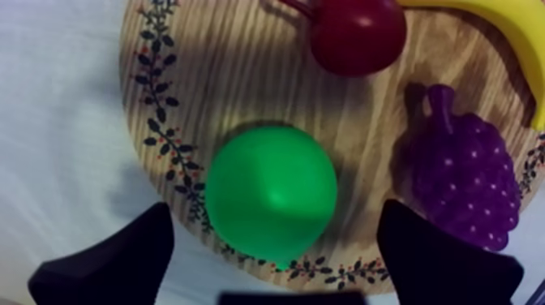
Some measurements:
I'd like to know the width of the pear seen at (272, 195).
About 6.5 cm.
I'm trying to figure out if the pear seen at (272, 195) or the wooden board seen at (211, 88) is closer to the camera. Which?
The pear.
